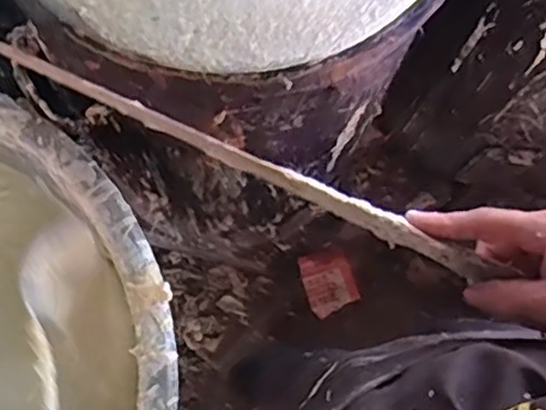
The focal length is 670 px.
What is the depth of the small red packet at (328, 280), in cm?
132.8
